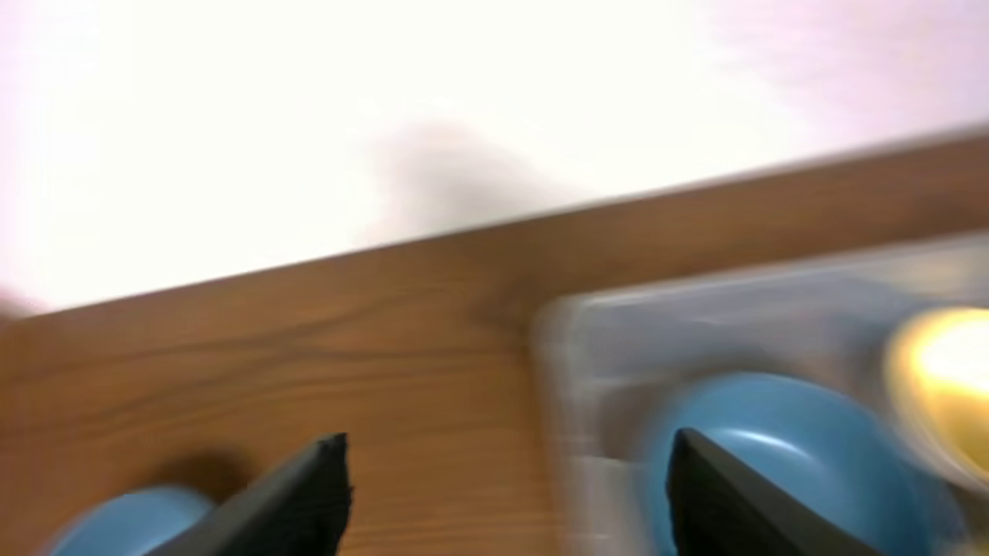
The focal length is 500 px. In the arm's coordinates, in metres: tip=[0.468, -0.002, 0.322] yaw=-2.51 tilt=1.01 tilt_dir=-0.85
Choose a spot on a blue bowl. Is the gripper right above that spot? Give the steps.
Blue bowl: at (788, 425)
Spot straight below the gripper: (557, 552)
Offset right in the picture ≈ 0.172 m
Offset up in the picture ≈ 0.078 m
Picture right, in the arm's axes = (cos(yaw), sin(yaw)) = (cos(-2.51), sin(-2.51)) = (-0.807, -0.590)
Picture up, in the arm's axes = (-sin(yaw), cos(yaw)) = (0.590, -0.807)
Move = offset right · picture right + offset up · picture up = 0.172 · (-0.807, -0.590) + 0.078 · (0.590, -0.807) = (-0.093, -0.164) m
Goal = tip + move = (0.468, -0.002) + (-0.093, -0.164) = (0.375, -0.166) m
Length of the move = √((-0.093)² + (-0.164)²) = 0.189 m
Lined up (within 0.02 m)? 0.189 ≥ 0.02, so no
